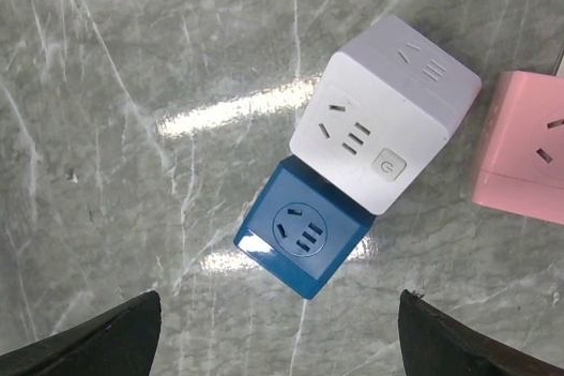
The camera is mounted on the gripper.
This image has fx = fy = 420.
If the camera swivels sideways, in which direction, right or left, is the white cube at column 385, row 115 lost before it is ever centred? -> left
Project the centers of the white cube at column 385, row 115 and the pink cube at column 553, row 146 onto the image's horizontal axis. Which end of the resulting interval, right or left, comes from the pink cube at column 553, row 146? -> right
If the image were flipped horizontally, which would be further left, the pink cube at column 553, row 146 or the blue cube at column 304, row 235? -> the pink cube
